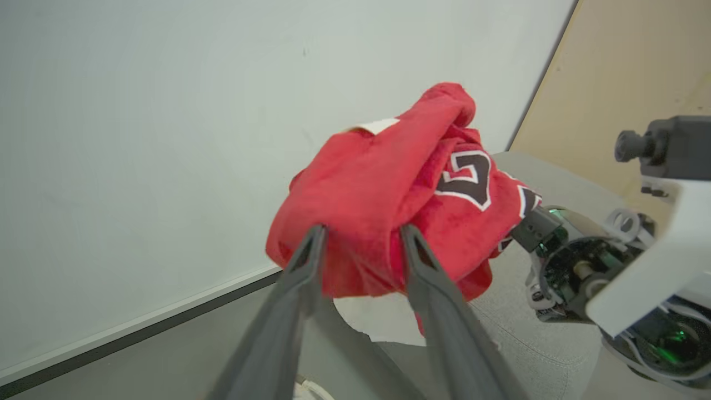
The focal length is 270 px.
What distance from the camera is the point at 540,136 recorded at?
1266 mm

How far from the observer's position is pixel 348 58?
58.9cm

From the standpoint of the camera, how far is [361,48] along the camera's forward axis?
23.50 inches

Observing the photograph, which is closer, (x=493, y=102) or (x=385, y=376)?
(x=385, y=376)

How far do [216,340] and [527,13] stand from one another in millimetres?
1497

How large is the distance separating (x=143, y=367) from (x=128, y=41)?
61.6 cm

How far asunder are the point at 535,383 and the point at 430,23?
31.97 inches

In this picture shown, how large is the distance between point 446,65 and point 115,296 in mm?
1022

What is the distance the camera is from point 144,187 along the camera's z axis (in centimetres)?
44.7

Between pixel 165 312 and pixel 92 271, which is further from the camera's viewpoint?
pixel 165 312

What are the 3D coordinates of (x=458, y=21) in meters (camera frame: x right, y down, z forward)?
(0.299, -0.553, 0.763)

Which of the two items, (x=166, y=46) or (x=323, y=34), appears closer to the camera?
(x=166, y=46)

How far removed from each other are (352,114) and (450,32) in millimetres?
403

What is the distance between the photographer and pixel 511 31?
97.8cm

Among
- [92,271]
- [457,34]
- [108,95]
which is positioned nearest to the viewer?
[108,95]

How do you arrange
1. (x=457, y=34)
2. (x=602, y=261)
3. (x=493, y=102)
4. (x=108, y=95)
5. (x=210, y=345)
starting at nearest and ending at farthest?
(x=602, y=261)
(x=108, y=95)
(x=210, y=345)
(x=457, y=34)
(x=493, y=102)

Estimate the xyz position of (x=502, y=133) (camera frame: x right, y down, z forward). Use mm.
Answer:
(783, -419, 1422)

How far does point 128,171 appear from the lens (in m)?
0.419

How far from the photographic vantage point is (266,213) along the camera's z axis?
650 mm

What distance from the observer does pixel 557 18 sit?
1169mm

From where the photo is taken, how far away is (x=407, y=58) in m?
0.704

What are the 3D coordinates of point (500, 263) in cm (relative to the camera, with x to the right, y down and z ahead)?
(26.9, 9.6, 49.8)

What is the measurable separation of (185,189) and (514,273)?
621 millimetres
